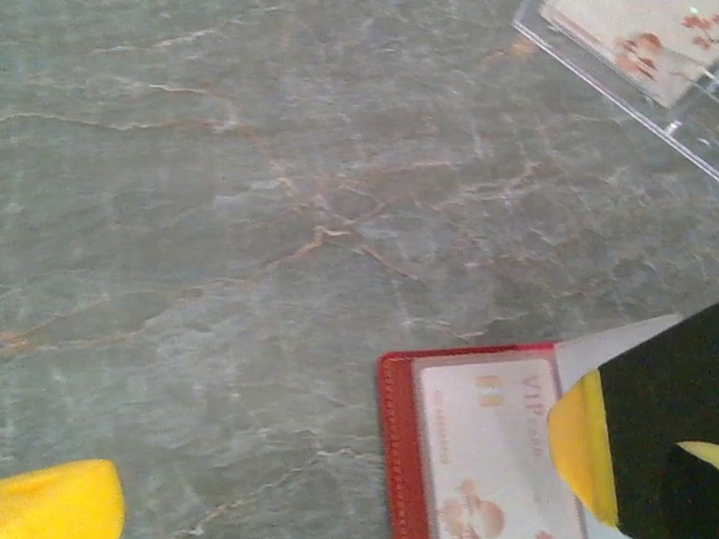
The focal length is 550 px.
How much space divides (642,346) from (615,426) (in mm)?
19

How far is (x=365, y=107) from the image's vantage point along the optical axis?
262 mm

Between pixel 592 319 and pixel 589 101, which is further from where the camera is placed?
pixel 589 101

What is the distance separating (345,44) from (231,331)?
0.153 m

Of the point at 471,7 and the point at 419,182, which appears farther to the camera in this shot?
the point at 471,7

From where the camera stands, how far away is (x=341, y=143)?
254 millimetres

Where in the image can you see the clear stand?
(698, 129)

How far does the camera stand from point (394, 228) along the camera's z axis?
0.794ft

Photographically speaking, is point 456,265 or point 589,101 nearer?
point 456,265

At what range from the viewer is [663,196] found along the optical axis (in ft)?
0.864

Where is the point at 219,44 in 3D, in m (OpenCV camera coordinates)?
(-0.067, -0.108, 0.266)

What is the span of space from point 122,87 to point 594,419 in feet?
0.776

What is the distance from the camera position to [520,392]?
221 mm

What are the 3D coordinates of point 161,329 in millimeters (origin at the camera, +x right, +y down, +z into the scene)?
(-76, 23, 217)

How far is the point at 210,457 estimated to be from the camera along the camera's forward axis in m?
0.203

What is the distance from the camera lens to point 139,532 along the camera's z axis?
0.192 meters

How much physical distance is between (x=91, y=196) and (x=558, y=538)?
23.0 centimetres

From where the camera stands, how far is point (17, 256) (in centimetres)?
22.1
